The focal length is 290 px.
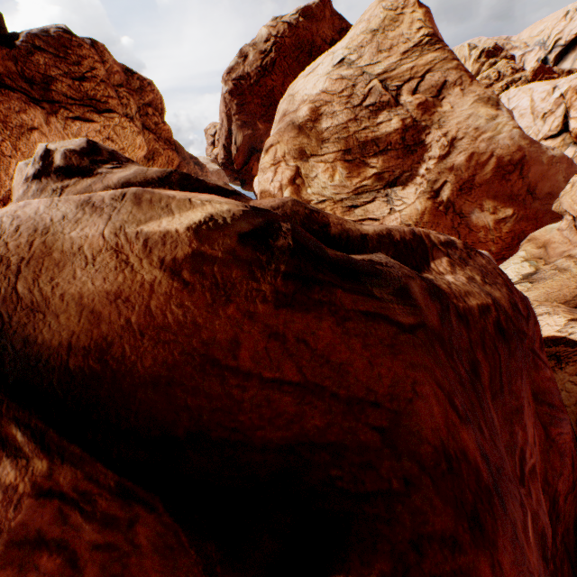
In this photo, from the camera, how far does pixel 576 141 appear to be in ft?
119

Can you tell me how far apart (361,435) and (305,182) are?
27.0m

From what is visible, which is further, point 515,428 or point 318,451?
point 515,428

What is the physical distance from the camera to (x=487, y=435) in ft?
14.6

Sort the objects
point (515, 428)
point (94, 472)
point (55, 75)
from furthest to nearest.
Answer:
1. point (55, 75)
2. point (515, 428)
3. point (94, 472)

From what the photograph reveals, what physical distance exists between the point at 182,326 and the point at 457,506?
145 inches

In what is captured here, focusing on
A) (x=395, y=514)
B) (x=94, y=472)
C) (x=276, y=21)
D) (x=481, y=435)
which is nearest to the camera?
(x=94, y=472)

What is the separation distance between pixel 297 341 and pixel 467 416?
300 cm

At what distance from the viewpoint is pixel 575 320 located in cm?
1195

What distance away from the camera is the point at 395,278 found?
198 inches

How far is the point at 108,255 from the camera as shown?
9.94ft

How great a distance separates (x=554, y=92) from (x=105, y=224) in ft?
226

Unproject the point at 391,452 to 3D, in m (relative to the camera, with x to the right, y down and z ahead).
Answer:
(1.18, 1.87, 3.30)

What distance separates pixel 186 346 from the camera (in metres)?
2.84

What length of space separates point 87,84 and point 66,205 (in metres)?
27.5

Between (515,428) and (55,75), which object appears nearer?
(515,428)

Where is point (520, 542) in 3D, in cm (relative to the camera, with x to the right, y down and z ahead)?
(304, 332, 377)

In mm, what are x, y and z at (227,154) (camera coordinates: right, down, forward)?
(-10514, -23131, 49844)

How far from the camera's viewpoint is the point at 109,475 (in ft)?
8.94

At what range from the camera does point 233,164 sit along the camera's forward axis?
50.8m

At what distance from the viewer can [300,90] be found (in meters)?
28.6

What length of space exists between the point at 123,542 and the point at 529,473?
7.18m

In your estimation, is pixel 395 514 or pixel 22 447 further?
pixel 395 514
